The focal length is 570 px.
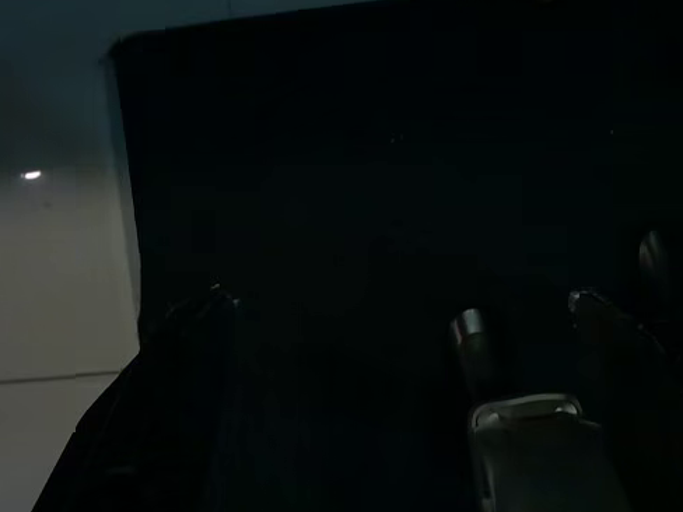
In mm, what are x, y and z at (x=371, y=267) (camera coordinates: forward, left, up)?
(625, -34, -12)

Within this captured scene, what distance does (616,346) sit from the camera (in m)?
0.092

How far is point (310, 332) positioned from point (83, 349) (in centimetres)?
27.0

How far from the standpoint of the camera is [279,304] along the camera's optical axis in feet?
2.099

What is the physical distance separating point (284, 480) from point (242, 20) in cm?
52.3

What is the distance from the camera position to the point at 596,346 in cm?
10.1

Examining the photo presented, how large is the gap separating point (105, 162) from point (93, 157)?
0.053 ft

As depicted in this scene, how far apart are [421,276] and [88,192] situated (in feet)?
1.283

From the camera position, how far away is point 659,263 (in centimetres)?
59.5

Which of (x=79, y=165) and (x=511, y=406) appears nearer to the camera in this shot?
(x=511, y=406)

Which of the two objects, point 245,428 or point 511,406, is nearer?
point 511,406

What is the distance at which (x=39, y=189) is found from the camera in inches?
25.65

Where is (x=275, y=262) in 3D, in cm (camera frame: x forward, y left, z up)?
(63.5, 7.3, -0.6)

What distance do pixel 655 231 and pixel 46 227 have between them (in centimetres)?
68.1

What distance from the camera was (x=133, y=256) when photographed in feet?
2.134

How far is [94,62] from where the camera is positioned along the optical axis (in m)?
0.632

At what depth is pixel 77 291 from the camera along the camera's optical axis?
660 mm

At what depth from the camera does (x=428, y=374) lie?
2.059ft

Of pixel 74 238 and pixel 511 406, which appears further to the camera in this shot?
pixel 74 238

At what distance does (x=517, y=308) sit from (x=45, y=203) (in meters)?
0.548

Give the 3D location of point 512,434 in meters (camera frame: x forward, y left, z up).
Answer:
(0.295, -0.089, -0.092)
